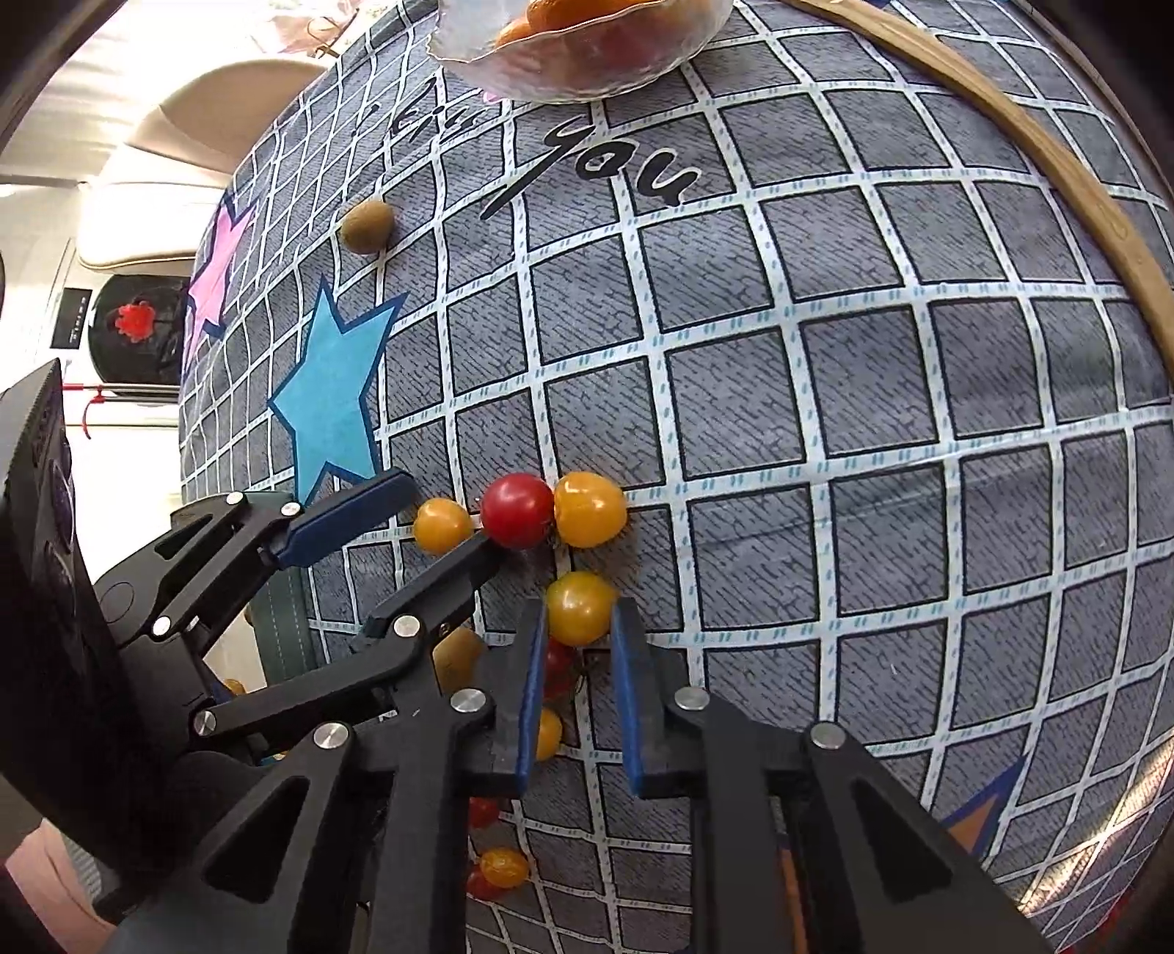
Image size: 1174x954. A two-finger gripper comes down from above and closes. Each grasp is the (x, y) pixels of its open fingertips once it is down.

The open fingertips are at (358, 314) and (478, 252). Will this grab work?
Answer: No

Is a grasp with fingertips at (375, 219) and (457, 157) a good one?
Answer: No

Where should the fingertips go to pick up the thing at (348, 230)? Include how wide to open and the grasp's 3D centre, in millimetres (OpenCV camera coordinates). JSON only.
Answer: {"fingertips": [[333, 277], [430, 203]], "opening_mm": 70, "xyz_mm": [-92, -119, 168]}

